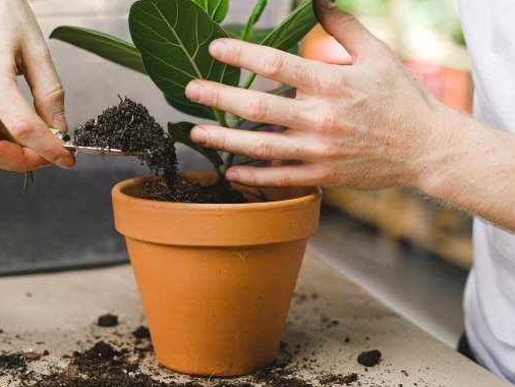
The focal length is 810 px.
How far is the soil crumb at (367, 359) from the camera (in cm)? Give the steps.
Edges: (356, 358), (381, 358)
Real size ~ 2.6 cm
Apparent size = 381 - 356 = 25 px
Depth = focal length * real size / apparent size = 810 * 2.6 / 25 = 84.2 cm
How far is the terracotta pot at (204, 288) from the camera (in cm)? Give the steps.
Edges: (112, 215), (320, 215)
Real size ~ 21.0 cm
Apparent size = 320 - 112 = 208 px
Depth = focal length * real size / apparent size = 810 * 21.0 / 208 = 81.8 cm
